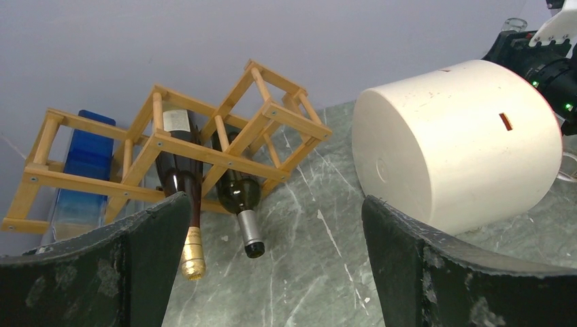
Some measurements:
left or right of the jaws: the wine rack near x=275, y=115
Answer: Going by the photo, left.
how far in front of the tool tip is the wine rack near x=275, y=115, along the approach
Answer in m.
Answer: Roughly 0.22 meters ahead of the tips.
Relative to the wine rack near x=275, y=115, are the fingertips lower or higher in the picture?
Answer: The fingertips are lower in the picture.
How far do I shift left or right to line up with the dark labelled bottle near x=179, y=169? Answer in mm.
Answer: That's 155 millimeters left.
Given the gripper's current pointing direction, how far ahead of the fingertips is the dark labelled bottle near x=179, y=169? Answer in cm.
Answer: Looks like 19 centimeters.
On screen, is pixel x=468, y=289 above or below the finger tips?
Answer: Pixel x=468, y=289 appears below the finger tips in the photo.
